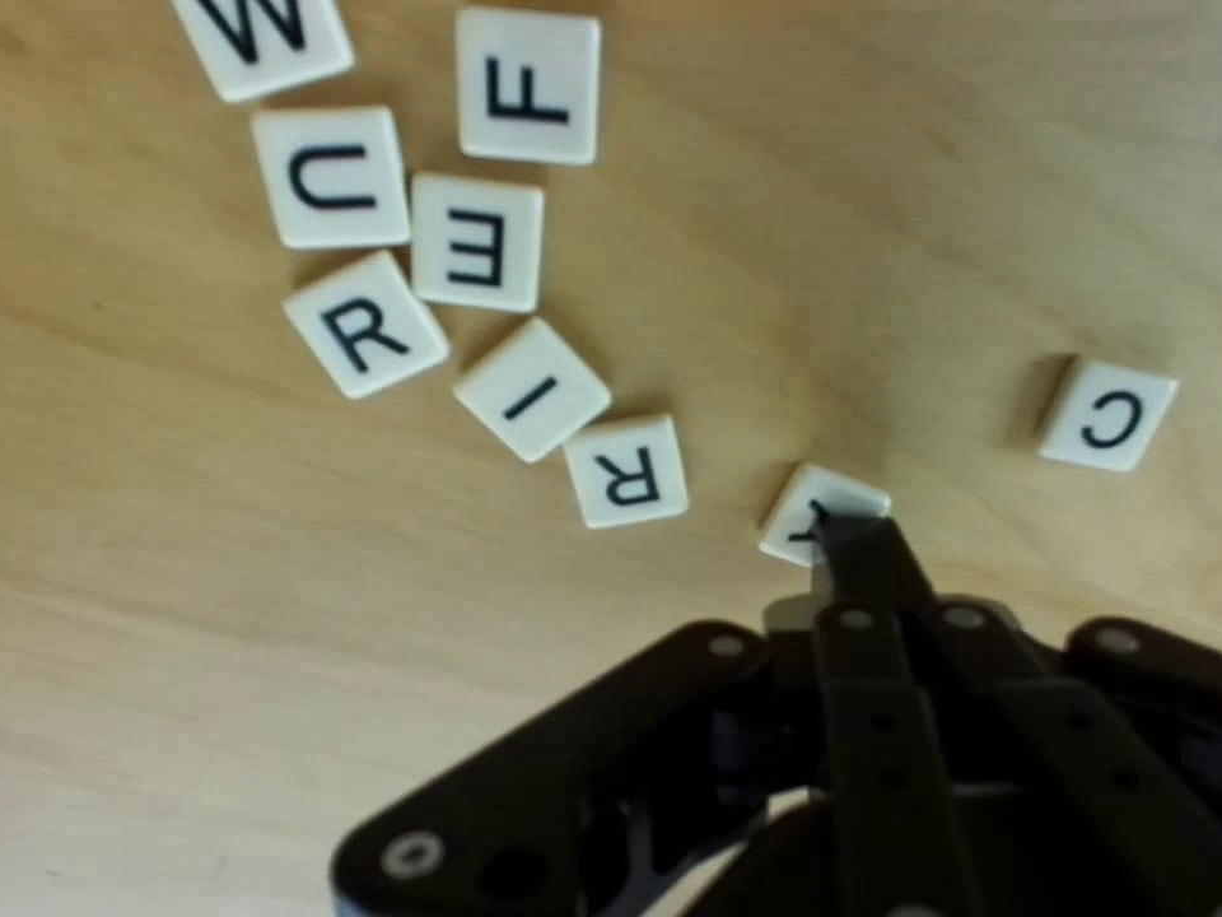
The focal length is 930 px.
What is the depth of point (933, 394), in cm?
16.1
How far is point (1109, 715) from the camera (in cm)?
9.9
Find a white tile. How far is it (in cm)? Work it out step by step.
Location: (526, 52)
Opposite edges: (459, 83), (599, 88)
Apparent size = √((599 - 459)² + (88 - 83)²) = 140 px
Real size ≈ 1.9 cm
Distance = focal length × real size / apparent size = 930 × 1.9 / 140 = 12.6 cm
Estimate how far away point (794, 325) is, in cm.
15.2
